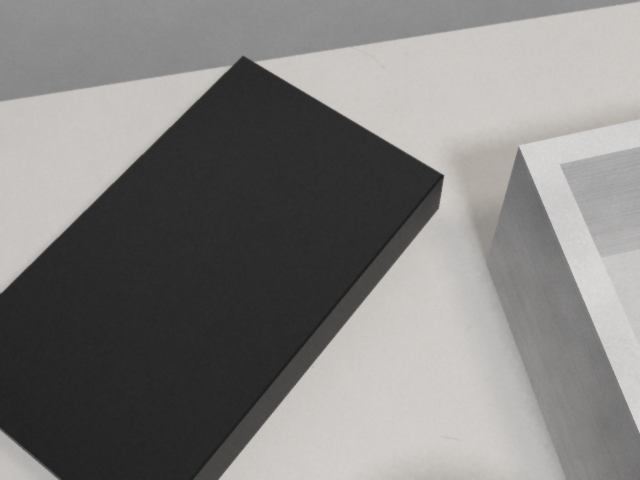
[request] Relative to the camera, is the spot at (321, 238) farther off than the spot at (631, 364)?
[reply] yes
[request] Estimate the camera's range to the spot at (83, 367). Use cm. Tell me briefly.
[reply] Depth: 29.9 cm.
[request] distance from camera to the spot at (559, 433), in cm? Tell me briefly.
[reply] About 29.8 cm from the camera.
[request] What's the camera's distance to the spot at (215, 310), in cm? Answer in a sentence.
[reply] The depth is 30.8 cm.
[request] What's the as-the-crow-flies distance from the spot at (83, 367) to the spot at (559, 433), in cm? Answer in a sentence.
[reply] It comes to 15.4 cm.
[request] Measure the straight-line distance from the spot at (631, 364) to the spot at (364, 291). Use cm. Tell me briefly.
[reply] Close to 10.9 cm.
[request] If I drew a straight line from the spot at (215, 310) to the spot at (321, 238), how long would it be, in cm? Answer in a sentence.
[reply] I'd say 4.4 cm.
